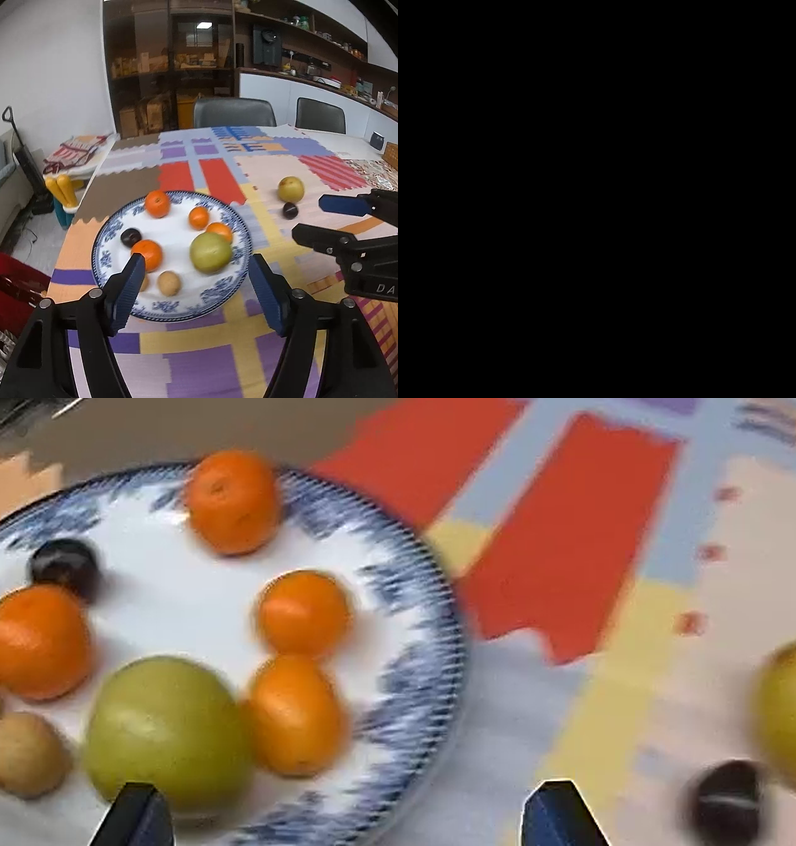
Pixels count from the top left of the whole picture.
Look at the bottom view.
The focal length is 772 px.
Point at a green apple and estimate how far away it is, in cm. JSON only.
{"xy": [166, 734], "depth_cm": 18.9}
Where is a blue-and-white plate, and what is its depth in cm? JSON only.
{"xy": [399, 794], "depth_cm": 21.0}
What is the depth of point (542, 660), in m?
0.263
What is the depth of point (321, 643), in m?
0.252
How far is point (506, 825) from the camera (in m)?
0.215
